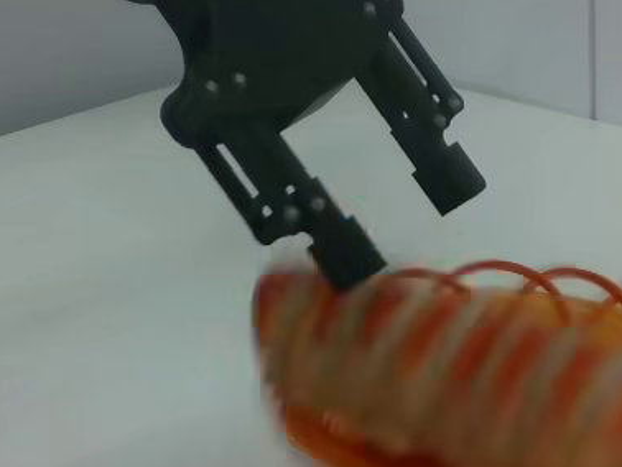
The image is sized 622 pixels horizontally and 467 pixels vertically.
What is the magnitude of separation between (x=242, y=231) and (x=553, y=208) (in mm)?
185

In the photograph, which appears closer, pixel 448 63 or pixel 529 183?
pixel 529 183

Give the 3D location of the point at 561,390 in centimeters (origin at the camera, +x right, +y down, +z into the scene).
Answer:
(7.9, 5.0, 32.0)

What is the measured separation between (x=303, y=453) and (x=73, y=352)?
16.4cm

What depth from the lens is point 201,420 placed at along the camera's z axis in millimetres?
430

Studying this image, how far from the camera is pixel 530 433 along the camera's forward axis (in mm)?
319

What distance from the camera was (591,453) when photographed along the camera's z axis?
1.034ft

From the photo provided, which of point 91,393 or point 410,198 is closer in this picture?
point 91,393

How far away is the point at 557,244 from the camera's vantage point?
53.4 cm

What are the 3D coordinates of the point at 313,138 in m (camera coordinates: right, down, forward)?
(0.002, -0.072, 0.762)

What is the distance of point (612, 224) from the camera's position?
54.4cm

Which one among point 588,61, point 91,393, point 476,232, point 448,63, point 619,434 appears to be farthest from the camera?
point 448,63

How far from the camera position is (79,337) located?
0.518 meters

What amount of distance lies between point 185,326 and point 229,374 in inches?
2.35

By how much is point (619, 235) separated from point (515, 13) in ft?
0.817

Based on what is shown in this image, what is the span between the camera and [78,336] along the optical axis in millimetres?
520

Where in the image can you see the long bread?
(474, 380)

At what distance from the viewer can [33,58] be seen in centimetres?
91.9
